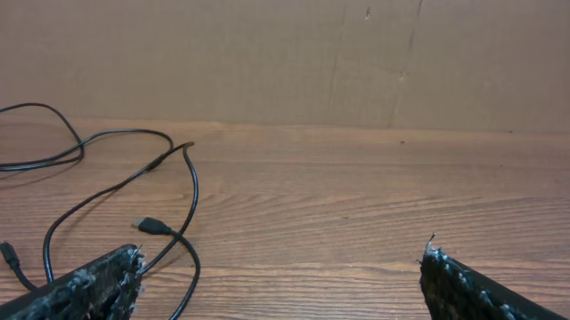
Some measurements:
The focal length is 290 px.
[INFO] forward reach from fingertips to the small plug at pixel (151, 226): 0.189 m
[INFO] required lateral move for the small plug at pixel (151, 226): left
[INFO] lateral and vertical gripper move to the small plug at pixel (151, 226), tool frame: left by 0.151 m, then down by 0.138 m
